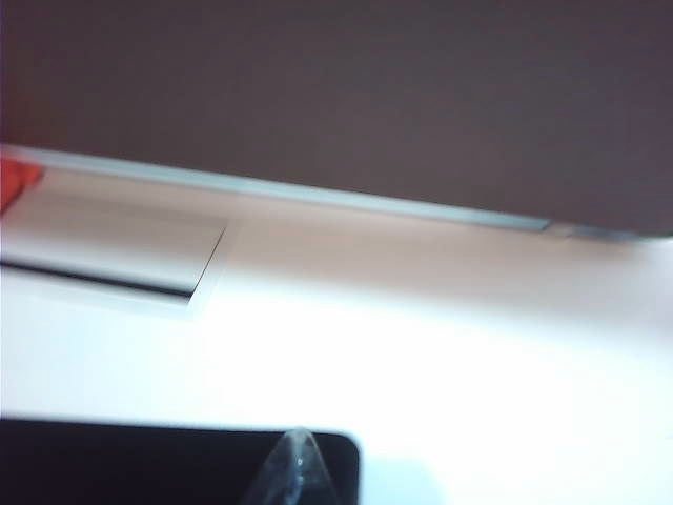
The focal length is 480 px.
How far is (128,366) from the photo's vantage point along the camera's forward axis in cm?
37.9

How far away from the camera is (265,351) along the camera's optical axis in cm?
38.8

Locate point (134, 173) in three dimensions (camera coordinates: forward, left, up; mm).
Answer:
(523, 227, 85)

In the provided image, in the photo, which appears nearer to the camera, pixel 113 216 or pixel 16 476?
pixel 16 476

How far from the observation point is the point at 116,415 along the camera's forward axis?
0.354 m

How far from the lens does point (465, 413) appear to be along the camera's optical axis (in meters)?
0.355

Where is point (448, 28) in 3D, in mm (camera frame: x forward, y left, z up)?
(331, -73, 153)

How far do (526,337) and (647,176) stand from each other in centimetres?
16.3

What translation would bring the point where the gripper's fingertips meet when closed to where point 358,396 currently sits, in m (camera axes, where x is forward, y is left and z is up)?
(0.268, -0.021, -0.073)

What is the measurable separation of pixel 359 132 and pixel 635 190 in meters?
0.238

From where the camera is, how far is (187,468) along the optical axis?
0.327 m

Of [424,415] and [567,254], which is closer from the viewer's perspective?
[424,415]

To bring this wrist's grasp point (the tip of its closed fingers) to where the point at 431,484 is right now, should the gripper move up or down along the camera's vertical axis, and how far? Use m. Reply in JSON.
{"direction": "down", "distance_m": 0.120}

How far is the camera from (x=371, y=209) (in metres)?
0.494

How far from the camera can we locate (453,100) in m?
0.371

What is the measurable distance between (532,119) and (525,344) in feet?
0.588

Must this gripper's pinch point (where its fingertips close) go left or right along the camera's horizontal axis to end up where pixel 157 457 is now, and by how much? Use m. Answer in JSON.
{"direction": "left", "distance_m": 0.119}

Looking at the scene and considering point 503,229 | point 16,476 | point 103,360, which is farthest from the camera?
point 503,229

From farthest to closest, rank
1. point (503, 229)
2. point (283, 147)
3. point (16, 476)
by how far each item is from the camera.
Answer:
point (503, 229) > point (283, 147) > point (16, 476)

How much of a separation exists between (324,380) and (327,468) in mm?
65

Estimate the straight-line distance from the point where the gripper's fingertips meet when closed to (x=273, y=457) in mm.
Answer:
260

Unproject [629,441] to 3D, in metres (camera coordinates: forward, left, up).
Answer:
(0.342, -0.205, -0.136)

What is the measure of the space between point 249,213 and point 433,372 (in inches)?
9.58

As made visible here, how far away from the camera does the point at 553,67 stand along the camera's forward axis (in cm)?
33.8

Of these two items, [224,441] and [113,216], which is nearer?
[224,441]

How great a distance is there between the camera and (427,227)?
47.8cm

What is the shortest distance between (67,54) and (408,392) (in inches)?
15.72
